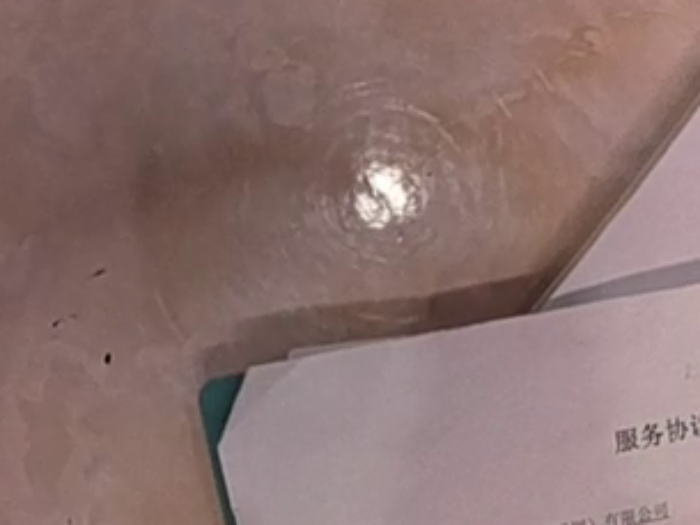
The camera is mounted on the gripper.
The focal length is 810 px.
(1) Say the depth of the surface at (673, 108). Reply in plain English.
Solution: The camera is separated from the surface at (673, 108) by 18.9 centimeters.
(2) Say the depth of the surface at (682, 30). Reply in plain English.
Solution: The camera is separated from the surface at (682, 30) by 18.9 centimeters.
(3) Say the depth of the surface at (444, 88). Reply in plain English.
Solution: The camera is separated from the surface at (444, 88) by 19.6 centimeters.
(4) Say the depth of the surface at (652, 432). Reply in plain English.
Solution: The camera is separated from the surface at (652, 432) by 18.4 centimeters.
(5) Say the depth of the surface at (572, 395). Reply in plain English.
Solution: The camera is separated from the surface at (572, 395) by 18.6 centimeters.
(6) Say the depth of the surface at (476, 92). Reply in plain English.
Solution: The camera is separated from the surface at (476, 92) by 19.5 centimeters.
